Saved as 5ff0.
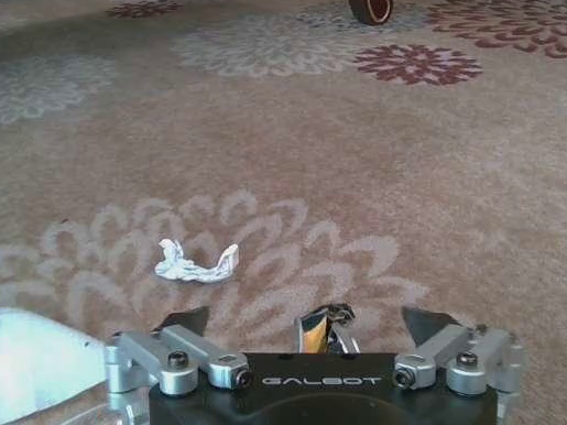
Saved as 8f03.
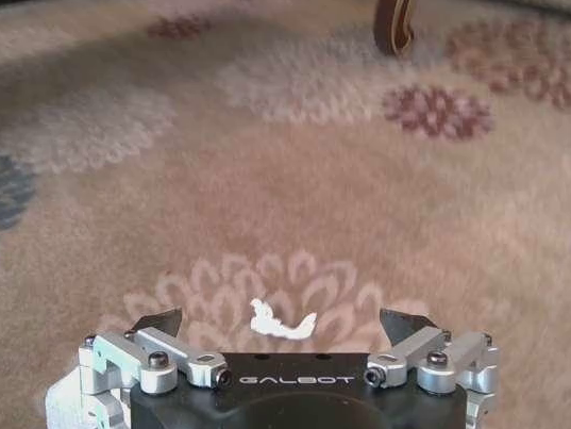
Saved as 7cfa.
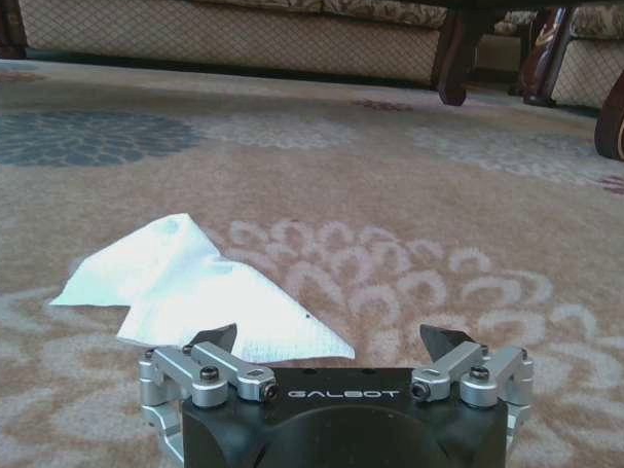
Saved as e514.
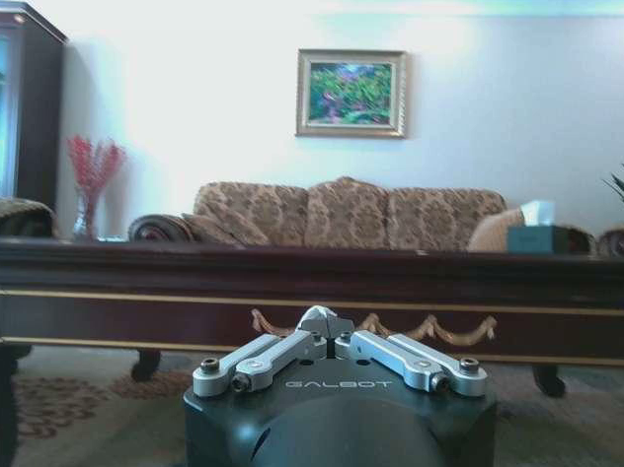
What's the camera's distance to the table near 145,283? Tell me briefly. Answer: That's 73.7cm.
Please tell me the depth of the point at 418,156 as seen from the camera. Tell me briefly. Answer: That's 286.2cm.
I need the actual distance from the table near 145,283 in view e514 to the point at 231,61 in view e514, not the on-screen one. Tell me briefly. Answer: Close to 262.4cm.
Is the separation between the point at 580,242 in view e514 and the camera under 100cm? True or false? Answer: false
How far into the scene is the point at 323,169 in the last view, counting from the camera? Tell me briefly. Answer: The point at 323,169 in the last view sits about 287.4cm away.
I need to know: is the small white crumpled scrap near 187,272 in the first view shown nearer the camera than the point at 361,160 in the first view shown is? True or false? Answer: true
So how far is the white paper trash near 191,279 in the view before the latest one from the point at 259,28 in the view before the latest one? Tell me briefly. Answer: About 157.5cm, straight-line.
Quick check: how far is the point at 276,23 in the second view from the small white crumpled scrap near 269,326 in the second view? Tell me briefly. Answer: About 102.4cm, straight-line.
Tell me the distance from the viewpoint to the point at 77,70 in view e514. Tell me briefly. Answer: Estimated at 293.9cm.
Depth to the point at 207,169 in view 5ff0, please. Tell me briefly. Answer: Around 48.9cm.
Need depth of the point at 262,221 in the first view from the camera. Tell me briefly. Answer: Approximately 40.8cm.
